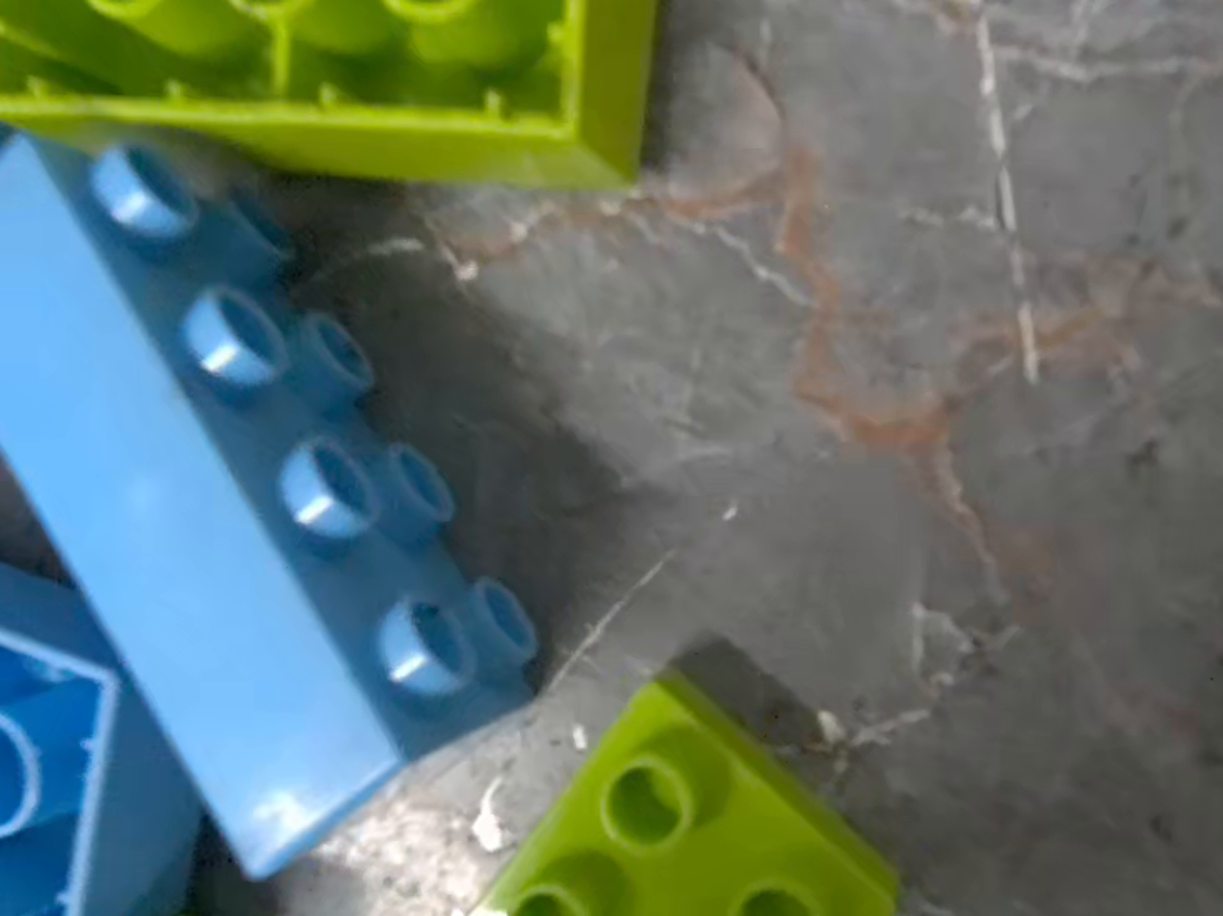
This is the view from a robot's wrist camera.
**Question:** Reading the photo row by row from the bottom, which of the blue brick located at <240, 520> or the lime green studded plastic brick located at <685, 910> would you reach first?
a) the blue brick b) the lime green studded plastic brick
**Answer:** b

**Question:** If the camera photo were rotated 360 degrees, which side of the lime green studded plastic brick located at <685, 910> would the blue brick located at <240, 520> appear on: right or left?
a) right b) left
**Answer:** b

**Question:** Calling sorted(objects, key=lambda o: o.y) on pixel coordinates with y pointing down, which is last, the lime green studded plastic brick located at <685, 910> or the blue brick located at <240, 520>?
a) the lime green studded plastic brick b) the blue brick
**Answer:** a

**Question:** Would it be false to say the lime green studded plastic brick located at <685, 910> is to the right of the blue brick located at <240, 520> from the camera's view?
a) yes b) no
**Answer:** b

